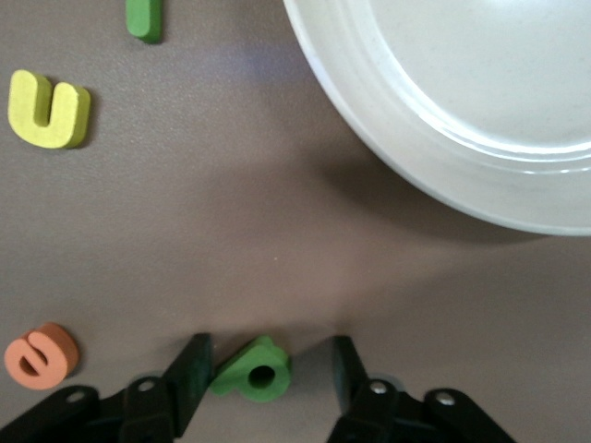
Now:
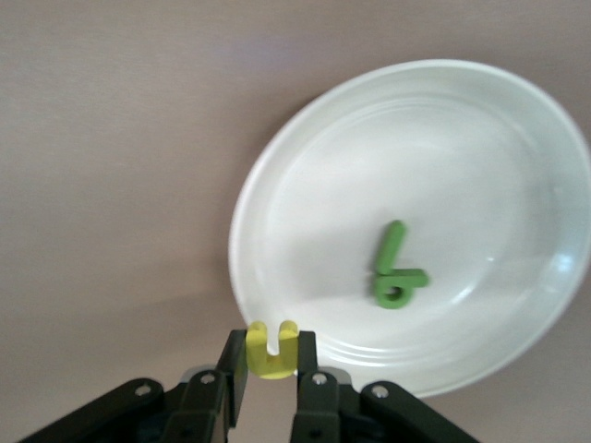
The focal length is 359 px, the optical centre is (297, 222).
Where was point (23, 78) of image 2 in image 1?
out of view
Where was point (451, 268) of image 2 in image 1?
out of view
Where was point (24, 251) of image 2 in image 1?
out of view
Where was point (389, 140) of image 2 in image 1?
out of view
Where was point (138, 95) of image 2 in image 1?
out of view
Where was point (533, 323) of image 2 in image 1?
out of view
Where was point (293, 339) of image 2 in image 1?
on the gripper
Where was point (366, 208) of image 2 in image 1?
out of view
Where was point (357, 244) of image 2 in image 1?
out of view
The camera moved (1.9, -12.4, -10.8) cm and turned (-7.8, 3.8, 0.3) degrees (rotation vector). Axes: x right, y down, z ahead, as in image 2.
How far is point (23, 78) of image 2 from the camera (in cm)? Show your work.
In image 1: out of view, so can't triangulate
Depth: about 17.6 cm
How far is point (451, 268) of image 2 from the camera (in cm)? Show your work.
In image 1: out of view, so can't triangulate
Depth: about 22.1 cm
